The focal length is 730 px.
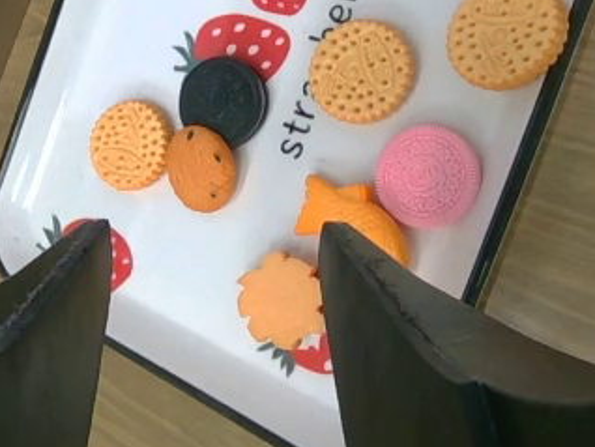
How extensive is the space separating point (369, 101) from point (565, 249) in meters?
0.100

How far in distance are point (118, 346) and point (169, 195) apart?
0.263 feet

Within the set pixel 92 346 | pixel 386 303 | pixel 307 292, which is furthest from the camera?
pixel 307 292

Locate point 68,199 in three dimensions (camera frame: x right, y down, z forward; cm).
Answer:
(-12.8, -1.3, 39.9)

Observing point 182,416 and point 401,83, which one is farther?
point 182,416

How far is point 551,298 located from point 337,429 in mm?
106

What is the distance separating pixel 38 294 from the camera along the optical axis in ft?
0.321

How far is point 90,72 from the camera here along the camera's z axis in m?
0.396

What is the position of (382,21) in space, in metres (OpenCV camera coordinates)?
(0.039, -0.092, 0.333)

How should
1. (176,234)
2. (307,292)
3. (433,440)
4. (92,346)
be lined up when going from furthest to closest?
(176,234)
(307,292)
(92,346)
(433,440)

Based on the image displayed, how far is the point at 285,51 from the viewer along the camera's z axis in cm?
35.1

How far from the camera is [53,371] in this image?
97 mm

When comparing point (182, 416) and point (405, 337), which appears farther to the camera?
point (182, 416)

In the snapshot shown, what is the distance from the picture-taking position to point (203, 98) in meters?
0.356

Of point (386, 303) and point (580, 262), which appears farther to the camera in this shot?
point (580, 262)

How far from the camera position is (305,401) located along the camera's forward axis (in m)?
0.343

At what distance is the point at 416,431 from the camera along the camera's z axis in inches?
3.23

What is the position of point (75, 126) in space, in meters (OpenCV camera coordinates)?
(-0.125, -0.054, 0.399)

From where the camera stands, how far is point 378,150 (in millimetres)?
333

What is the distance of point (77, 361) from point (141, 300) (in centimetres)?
27.3

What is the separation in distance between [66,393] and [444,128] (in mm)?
239

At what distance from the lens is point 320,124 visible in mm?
344

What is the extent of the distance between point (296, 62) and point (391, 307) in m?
0.266
